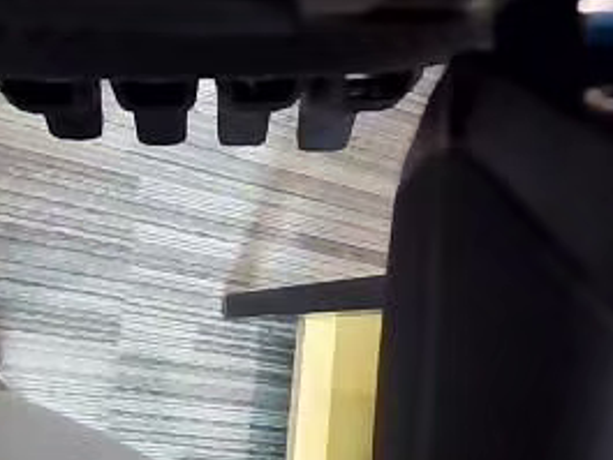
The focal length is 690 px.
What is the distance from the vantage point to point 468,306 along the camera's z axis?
0.060 meters

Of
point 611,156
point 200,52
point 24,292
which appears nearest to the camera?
point 611,156

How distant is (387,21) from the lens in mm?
64

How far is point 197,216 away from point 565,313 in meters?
0.571

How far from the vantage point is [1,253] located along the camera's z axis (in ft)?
1.703

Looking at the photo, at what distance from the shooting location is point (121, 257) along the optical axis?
57.0cm

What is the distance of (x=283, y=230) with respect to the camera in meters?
0.655

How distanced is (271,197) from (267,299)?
10.3 centimetres

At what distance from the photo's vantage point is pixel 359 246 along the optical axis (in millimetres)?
700

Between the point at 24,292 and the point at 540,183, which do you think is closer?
the point at 540,183

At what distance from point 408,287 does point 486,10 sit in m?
0.026

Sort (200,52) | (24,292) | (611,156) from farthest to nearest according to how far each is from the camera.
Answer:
(24,292) → (200,52) → (611,156)

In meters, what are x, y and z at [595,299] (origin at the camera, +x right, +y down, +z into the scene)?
(0.019, 0.004, 0.049)

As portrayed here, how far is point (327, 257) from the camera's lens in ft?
2.229

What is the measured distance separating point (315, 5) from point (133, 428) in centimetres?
55.9

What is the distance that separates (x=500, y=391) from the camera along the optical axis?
0.187 feet

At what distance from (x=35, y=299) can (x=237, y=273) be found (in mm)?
181

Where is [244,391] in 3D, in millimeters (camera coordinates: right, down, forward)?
(-57, 144, 624)

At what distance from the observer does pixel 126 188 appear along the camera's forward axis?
575 millimetres

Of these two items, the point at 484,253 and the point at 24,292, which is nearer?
the point at 484,253

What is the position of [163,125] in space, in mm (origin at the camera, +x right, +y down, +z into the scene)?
(-33, -24, 156)

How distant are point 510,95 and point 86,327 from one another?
54.2 cm
